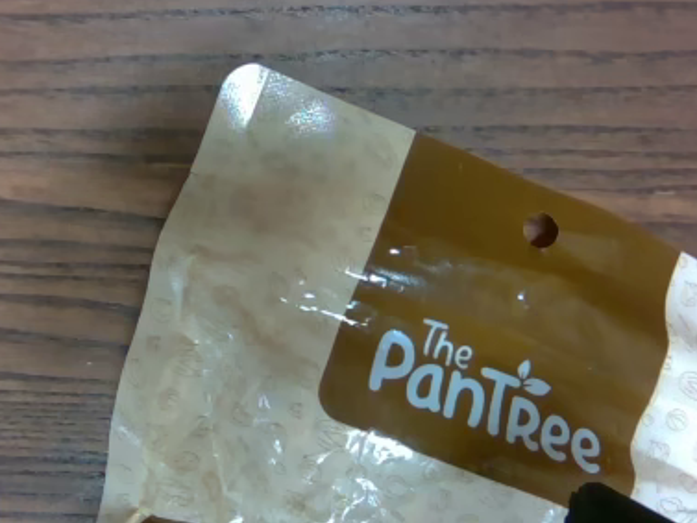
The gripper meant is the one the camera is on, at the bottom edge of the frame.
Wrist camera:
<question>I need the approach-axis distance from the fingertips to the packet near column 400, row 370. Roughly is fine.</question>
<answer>Estimated 4 cm.</answer>
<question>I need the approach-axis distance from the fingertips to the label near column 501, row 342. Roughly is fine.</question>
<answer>Estimated 4 cm.</answer>
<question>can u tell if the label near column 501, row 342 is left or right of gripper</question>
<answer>Easy: right.</answer>
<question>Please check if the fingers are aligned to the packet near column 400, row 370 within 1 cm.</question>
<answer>Nope.</answer>
